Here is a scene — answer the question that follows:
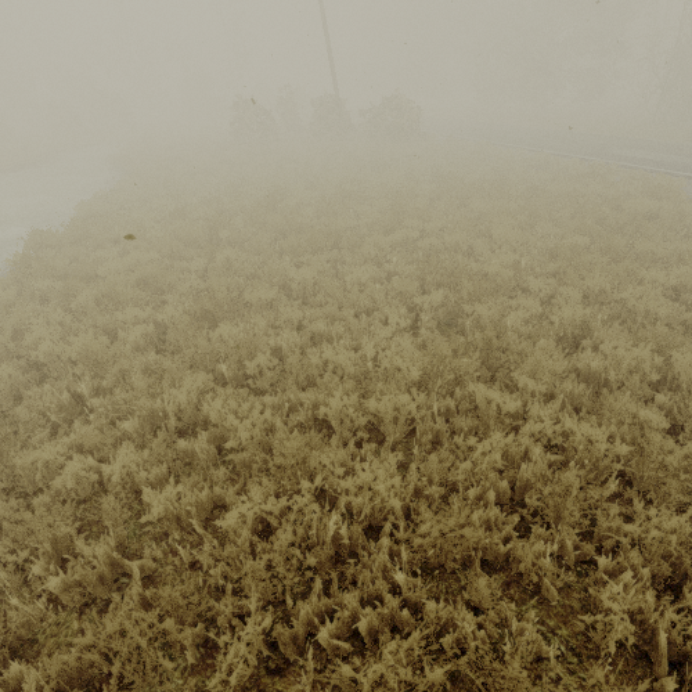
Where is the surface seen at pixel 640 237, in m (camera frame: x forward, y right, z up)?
(9.64, 6.45, 2.38)

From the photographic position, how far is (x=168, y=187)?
1622 centimetres

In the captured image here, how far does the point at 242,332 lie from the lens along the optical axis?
6679mm

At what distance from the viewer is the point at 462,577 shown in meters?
3.33

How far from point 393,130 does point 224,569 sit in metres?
26.1

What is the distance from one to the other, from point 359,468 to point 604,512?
206 centimetres

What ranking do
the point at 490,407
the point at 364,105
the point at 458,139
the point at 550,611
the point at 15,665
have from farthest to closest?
the point at 364,105 → the point at 458,139 → the point at 490,407 → the point at 550,611 → the point at 15,665

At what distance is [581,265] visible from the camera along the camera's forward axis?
7.93m

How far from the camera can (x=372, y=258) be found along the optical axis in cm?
925

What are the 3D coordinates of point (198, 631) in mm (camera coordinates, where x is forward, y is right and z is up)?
(3209, -1061, -2059)

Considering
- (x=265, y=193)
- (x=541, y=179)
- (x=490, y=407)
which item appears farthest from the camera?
(x=541, y=179)

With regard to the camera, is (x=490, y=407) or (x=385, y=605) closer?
(x=385, y=605)

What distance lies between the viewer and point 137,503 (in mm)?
4365

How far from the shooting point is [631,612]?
10.2 feet

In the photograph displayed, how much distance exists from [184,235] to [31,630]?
8.67 metres

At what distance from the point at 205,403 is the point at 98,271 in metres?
5.48

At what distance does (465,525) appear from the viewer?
375cm

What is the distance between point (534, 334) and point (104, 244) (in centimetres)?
987

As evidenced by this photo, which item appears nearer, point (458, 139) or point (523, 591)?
point (523, 591)

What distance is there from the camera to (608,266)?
7.94 metres

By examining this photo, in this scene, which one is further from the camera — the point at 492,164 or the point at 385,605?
the point at 492,164
